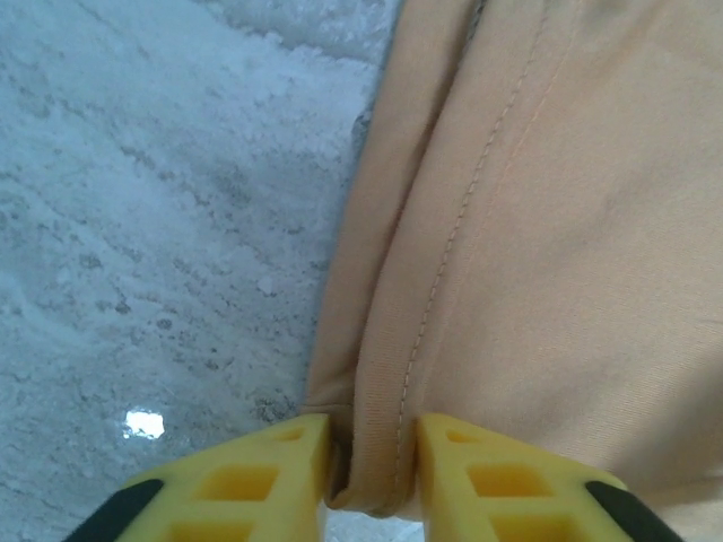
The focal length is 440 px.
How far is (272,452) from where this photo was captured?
2.88 inches

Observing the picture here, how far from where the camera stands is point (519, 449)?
73mm

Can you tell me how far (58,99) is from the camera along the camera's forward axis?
7.7 cm

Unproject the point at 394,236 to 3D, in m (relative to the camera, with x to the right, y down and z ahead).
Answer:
(0.005, -0.007, 0.085)

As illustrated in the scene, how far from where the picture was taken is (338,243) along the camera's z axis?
0.087m

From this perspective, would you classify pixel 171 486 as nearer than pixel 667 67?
Yes

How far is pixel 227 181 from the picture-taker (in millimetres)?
84

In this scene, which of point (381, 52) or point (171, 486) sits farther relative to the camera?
point (381, 52)

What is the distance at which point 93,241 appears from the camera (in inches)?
3.21

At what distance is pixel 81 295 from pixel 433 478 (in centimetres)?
7.1

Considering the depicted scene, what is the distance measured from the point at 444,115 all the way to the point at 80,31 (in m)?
0.066

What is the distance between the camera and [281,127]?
0.084 m

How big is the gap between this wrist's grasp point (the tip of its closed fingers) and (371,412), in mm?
13

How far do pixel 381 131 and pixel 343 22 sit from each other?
0.022m

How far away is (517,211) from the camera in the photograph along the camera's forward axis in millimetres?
90

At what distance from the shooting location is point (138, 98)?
0.079 metres

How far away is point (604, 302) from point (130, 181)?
0.100 metres

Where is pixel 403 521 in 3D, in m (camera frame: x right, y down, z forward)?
(0.008, 0.056, 0.100)

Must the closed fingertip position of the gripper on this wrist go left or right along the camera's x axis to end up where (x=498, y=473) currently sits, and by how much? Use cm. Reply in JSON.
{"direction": "right", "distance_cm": 2.0}

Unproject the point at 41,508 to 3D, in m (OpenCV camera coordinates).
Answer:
(-0.064, 0.047, 0.087)

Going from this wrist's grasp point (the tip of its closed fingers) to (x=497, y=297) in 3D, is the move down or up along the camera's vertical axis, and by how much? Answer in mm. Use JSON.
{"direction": "up", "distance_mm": 30}

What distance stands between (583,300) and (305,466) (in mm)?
68

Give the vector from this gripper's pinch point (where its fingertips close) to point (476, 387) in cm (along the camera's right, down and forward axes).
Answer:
(2.2, -1.0, 0.1)

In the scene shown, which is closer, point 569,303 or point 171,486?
point 171,486
